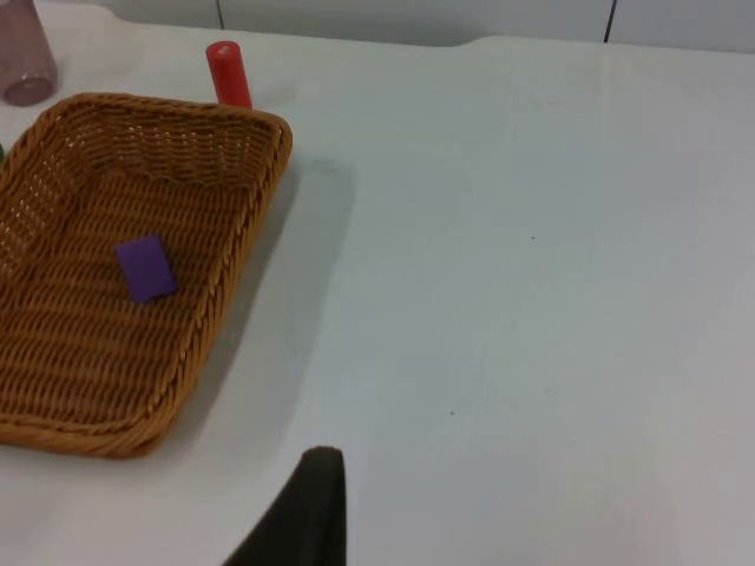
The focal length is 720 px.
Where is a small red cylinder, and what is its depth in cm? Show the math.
Pixel: (224, 53)
Endpoints: (213, 80), (244, 72)
Span in the image = √((244 - 213)² + (80 - 72)²) = 32 px
Actual span ≈ 2.7 cm
Depth = focal length · actual span / span in the image = 720 · 2.7 / 32 = 60.8 cm
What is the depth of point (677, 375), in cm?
46.1
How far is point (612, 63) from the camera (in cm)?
71.3
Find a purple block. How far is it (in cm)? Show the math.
Pixel: (143, 260)
Endpoints: (135, 239), (156, 297)
Span in the image = √((156 - 135)² + (297 - 239)²) = 62 px
Actual span ≈ 4.3 cm
Depth = focal length · actual span / span in the image = 720 · 4.3 / 62 = 49.9 cm
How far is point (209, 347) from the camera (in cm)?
43.7
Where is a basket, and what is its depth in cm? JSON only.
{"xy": [111, 170], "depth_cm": 59.2}
